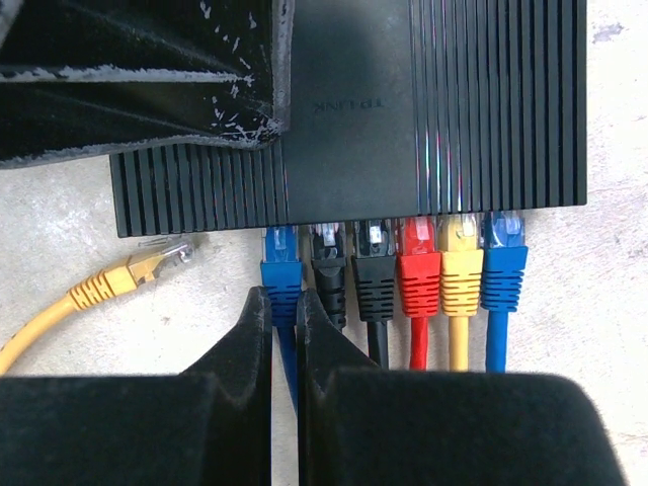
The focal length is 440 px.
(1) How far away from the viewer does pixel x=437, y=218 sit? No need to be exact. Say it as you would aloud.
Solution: fourteen centimetres
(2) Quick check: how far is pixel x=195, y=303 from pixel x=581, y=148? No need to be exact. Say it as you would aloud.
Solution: thirteen centimetres
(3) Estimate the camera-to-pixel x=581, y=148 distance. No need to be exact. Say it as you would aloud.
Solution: thirteen centimetres
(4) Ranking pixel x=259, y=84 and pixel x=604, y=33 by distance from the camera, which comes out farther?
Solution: pixel x=604, y=33
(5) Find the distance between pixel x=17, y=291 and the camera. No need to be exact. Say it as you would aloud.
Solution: fifteen centimetres
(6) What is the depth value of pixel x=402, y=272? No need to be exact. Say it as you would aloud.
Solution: fourteen centimetres
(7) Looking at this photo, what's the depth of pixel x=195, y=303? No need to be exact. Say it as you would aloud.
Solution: fifteen centimetres
